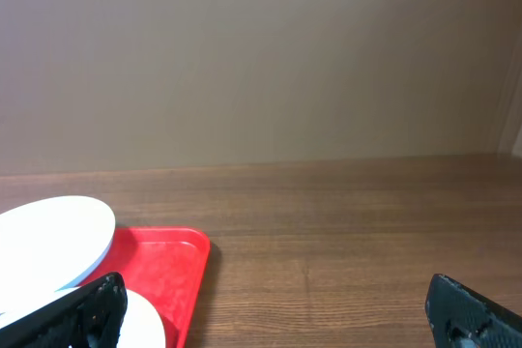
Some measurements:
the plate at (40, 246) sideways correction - left by 29.4 centimeters
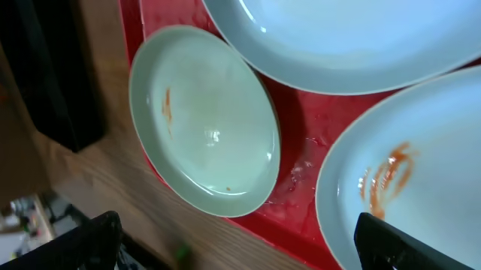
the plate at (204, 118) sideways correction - left by 3.4 centimeters
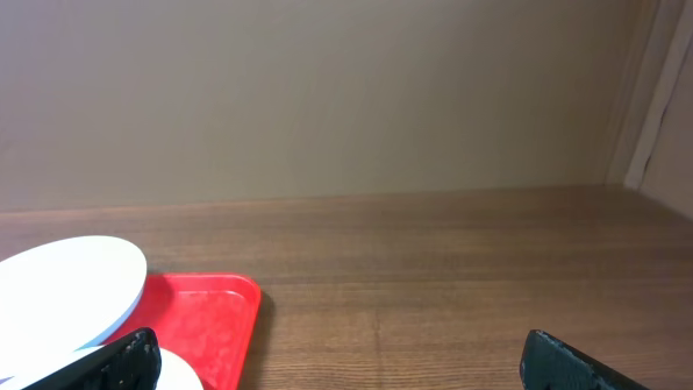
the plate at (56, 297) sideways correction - left by 29.4 centimeters
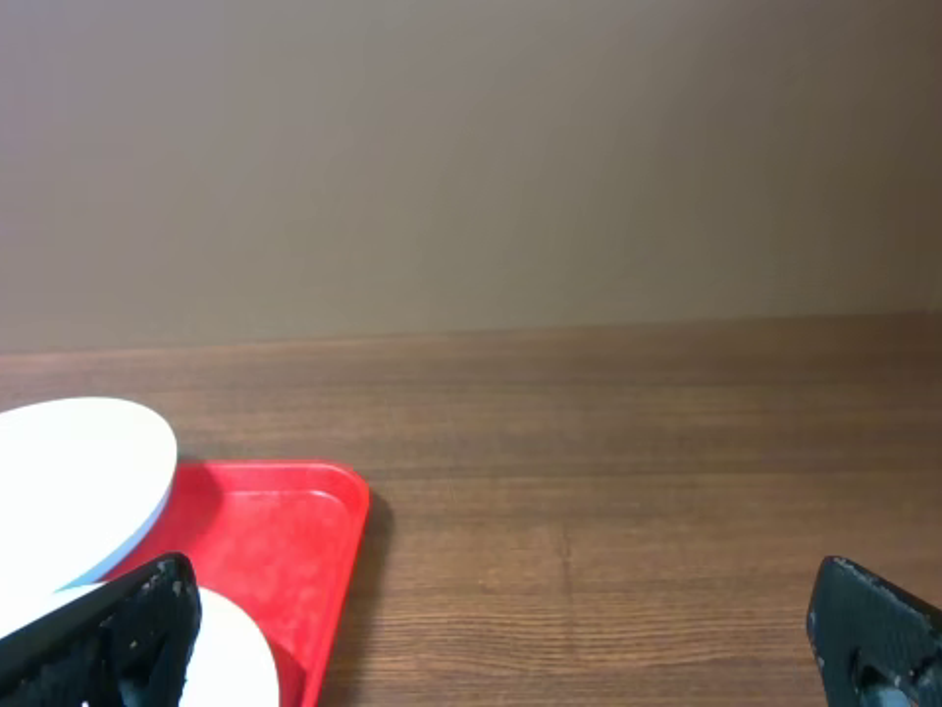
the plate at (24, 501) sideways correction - left by 29.4 centimeters
